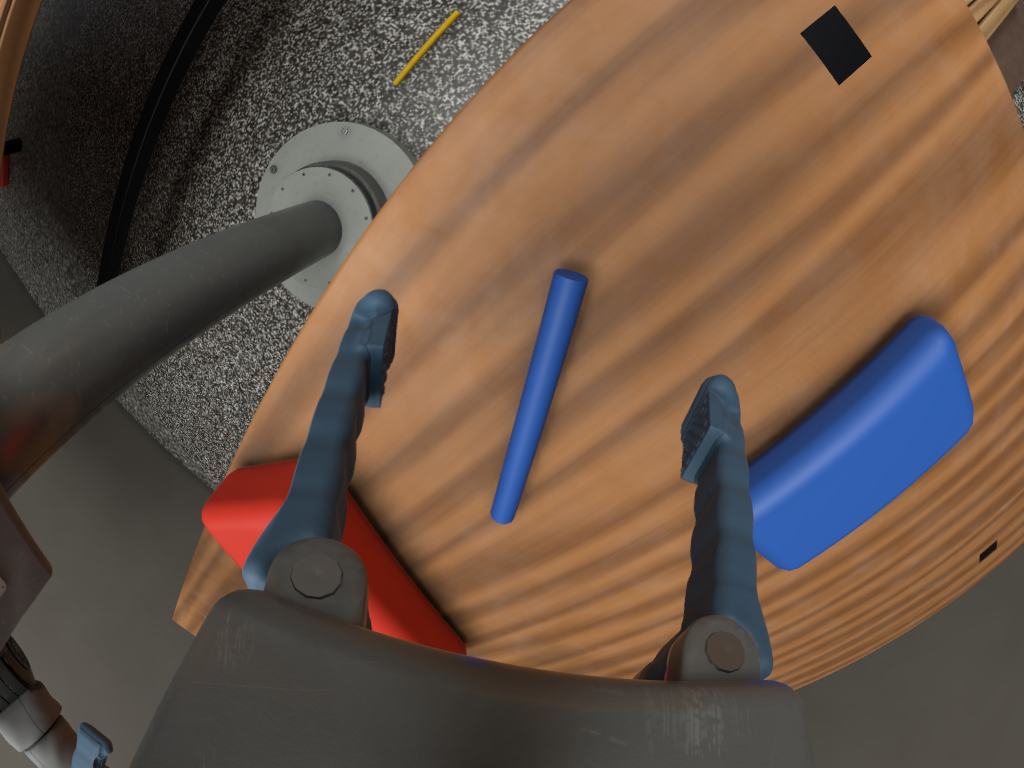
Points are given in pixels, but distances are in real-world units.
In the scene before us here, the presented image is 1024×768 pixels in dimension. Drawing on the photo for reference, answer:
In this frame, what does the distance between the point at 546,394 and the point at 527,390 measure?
1.2cm

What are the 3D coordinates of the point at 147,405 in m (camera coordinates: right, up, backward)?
(-1.734, -0.102, -1.585)

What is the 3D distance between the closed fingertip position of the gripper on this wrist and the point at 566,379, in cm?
11.0

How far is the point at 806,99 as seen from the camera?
172 mm

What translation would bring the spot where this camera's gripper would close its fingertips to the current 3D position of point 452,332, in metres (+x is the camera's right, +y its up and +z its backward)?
(-0.053, 0.025, -0.100)

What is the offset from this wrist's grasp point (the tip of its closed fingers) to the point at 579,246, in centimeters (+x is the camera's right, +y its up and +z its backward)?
(2.4, 7.0, -6.3)

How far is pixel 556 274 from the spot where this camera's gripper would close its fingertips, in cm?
7.8

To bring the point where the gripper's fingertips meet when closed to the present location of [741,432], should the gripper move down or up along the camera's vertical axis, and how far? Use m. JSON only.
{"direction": "down", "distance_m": 0.025}

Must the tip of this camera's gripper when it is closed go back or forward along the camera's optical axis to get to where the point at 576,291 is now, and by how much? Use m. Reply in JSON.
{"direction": "forward", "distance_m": 0.058}

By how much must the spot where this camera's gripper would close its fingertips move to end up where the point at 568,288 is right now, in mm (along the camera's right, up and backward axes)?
(16, 44, -57)

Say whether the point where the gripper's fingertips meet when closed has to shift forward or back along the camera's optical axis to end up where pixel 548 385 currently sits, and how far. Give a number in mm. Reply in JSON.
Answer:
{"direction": "forward", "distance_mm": 90}

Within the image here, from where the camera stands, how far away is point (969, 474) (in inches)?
11.03

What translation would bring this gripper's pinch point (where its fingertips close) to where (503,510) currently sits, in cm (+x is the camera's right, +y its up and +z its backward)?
(-2.1, -10.5, -14.9)

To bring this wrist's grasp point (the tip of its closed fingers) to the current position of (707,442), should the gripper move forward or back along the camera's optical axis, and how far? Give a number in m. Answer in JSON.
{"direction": "back", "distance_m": 0.036}

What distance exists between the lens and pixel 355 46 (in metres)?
0.83

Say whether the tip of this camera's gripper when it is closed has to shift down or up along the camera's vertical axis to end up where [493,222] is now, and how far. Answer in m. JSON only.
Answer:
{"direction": "up", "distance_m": 0.083}

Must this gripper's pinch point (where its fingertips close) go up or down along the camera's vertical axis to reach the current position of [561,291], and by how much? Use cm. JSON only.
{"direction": "up", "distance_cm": 4.2}

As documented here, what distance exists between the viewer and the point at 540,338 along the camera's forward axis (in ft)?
0.83

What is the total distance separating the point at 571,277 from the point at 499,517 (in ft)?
0.63
